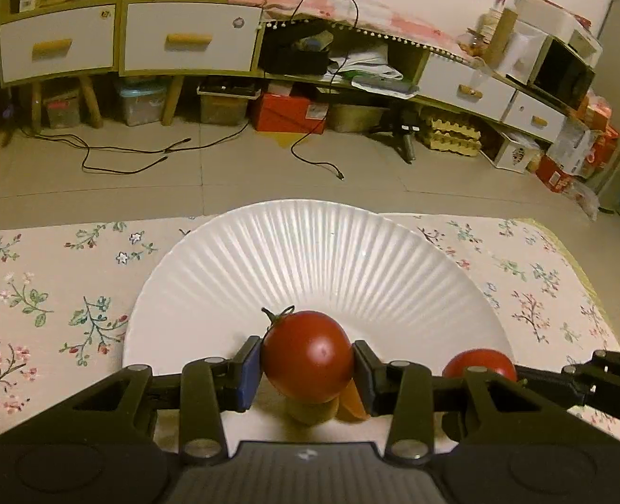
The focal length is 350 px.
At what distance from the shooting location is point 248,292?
0.194 metres

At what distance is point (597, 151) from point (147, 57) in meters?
1.977

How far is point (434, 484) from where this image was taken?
0.158ft

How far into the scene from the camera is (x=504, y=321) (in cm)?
24.9

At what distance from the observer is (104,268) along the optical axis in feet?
0.644

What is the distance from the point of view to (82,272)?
19.0 centimetres

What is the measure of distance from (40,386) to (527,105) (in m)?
1.650

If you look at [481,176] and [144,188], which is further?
[481,176]

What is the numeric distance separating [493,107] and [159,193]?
1.223 meters

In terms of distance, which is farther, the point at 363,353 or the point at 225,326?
the point at 225,326

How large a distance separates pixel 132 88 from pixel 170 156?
26.1cm

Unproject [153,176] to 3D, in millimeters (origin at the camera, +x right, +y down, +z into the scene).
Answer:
(-381, -188, 788)

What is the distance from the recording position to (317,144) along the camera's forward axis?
1.059m

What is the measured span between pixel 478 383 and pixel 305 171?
35.47 inches

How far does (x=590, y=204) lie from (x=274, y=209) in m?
1.952

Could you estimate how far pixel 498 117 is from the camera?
1204 millimetres

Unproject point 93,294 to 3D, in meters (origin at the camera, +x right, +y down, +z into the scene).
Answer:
(-0.131, 0.025, 0.183)

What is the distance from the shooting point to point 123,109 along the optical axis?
0.877 metres

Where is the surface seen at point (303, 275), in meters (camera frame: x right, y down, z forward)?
(-0.004, 0.014, 0.214)

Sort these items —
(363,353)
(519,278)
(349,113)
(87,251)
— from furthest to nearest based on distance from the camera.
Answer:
(349,113) > (519,278) > (87,251) > (363,353)

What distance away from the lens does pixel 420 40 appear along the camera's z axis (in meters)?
0.919

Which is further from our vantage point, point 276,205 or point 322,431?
point 276,205

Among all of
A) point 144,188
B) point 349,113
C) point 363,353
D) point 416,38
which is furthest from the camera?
point 349,113
